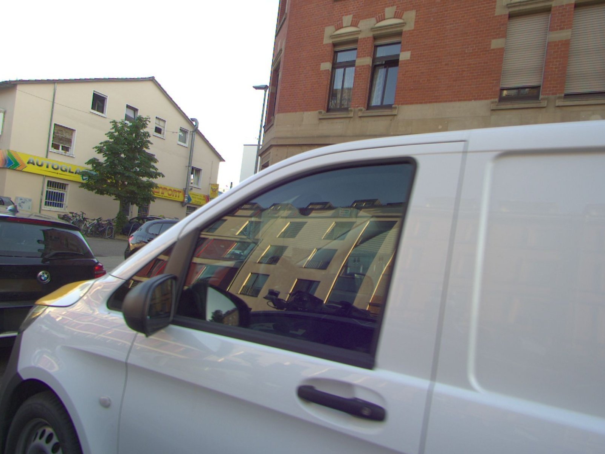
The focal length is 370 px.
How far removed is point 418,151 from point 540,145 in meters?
0.34

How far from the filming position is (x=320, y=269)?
2.73 metres

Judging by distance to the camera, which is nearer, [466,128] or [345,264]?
[466,128]

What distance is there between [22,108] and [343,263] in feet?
85.8

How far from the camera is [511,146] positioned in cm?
115

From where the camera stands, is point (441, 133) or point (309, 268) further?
point (309, 268)

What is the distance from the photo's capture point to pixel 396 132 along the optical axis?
3.78 ft

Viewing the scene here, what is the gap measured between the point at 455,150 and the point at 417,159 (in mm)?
104

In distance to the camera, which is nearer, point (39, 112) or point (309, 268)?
point (309, 268)

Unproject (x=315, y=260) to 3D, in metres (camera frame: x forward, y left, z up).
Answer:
(2.82, -0.10, -0.24)

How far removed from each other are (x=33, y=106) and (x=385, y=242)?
27.5 m

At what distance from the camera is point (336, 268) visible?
2819 millimetres

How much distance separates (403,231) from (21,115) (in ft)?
89.2

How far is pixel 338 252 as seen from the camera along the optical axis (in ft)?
8.78

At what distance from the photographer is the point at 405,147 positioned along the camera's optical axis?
1.30 meters

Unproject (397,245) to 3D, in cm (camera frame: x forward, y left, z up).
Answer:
(119, -30, -6)

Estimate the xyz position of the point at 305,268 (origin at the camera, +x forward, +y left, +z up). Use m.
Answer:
(2.83, -0.03, -0.30)

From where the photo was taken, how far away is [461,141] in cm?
119

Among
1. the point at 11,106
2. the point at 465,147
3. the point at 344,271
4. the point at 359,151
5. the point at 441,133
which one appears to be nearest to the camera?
the point at 441,133

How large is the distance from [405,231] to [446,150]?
0.25 meters

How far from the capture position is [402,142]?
1182 millimetres

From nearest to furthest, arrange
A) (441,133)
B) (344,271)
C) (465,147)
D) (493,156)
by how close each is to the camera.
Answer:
(493,156) < (441,133) < (465,147) < (344,271)

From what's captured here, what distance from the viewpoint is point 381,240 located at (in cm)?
110
